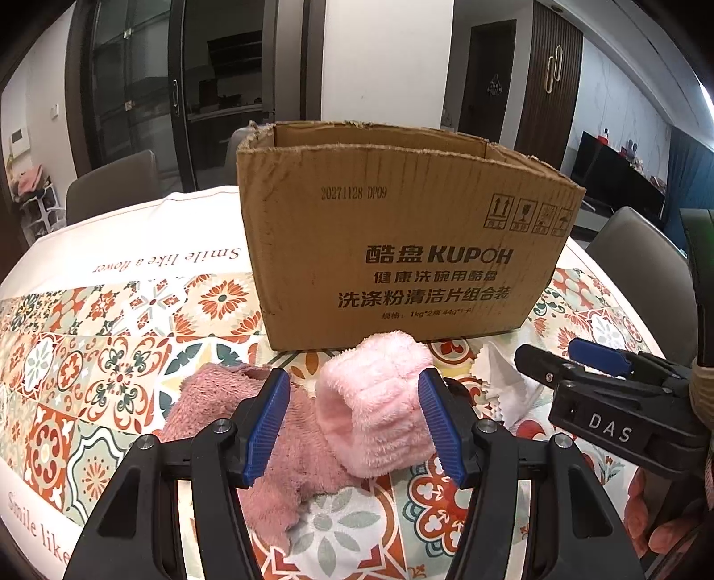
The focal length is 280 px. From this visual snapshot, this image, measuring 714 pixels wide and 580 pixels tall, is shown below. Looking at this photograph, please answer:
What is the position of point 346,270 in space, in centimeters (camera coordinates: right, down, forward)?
(-0.4, -1.9, 16.0)

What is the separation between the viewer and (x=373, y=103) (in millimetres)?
1038

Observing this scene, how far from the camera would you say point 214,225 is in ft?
1.20

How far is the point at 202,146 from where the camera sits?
2.53 metres

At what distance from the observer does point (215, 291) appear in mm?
263

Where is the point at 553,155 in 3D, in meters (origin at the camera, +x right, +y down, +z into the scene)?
(1.960, -1.457, 1.871)

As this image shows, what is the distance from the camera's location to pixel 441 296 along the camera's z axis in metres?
0.19

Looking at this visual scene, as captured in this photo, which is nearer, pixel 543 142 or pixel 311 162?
pixel 311 162

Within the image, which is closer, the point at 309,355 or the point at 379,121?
the point at 309,355

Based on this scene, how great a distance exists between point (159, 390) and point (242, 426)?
16.1 cm

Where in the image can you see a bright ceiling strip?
(703,96)

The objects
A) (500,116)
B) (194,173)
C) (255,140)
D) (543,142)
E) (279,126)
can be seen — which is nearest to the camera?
(255,140)

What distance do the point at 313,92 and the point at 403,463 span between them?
1.36 m

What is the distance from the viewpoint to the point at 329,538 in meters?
0.12

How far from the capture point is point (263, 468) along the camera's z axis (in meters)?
0.07

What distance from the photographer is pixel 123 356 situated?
192 millimetres

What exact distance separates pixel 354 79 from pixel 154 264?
120.0 centimetres

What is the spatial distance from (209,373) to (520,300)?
23.7 centimetres
